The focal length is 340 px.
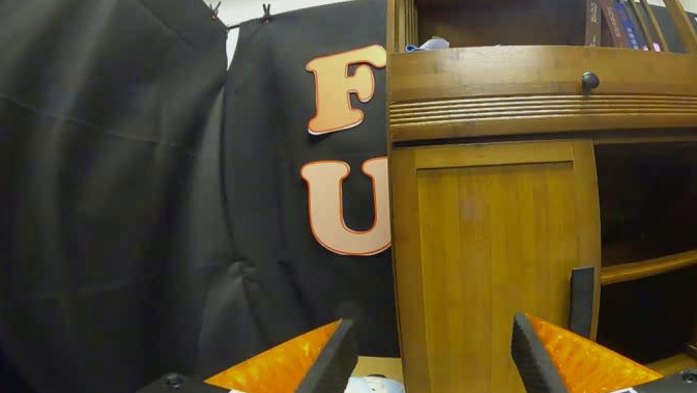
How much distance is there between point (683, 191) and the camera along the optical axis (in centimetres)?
33.8

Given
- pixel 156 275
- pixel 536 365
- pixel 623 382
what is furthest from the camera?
pixel 156 275

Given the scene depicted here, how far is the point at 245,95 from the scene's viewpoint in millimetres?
981

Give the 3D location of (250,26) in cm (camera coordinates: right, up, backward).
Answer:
(-39.5, 66.7, -102.0)

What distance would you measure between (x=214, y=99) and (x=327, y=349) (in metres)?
1.14

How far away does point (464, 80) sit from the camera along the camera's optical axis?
0.31 meters

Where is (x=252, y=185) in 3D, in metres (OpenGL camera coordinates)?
(-0.294, 0.034, -0.977)

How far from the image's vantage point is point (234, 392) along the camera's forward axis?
0.268 feet

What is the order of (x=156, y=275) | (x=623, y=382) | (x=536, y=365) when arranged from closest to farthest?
(x=623, y=382), (x=536, y=365), (x=156, y=275)

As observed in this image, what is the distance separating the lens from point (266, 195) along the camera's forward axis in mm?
963

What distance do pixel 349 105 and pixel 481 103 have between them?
2.058 feet

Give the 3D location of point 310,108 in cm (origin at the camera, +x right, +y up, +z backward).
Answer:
(-11.7, 27.8, -91.2)

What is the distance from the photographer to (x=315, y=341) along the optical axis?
0.407 feet

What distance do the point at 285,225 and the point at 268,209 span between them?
73 mm

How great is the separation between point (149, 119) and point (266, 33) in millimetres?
503

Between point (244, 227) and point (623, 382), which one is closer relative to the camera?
point (623, 382)

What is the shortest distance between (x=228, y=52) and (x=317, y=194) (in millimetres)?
722

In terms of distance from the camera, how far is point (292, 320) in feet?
3.22

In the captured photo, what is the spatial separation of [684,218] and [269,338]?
1179mm

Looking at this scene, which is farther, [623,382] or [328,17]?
[328,17]

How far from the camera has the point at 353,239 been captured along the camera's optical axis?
891 millimetres

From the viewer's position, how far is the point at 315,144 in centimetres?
91.6

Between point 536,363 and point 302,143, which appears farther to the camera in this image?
point 302,143
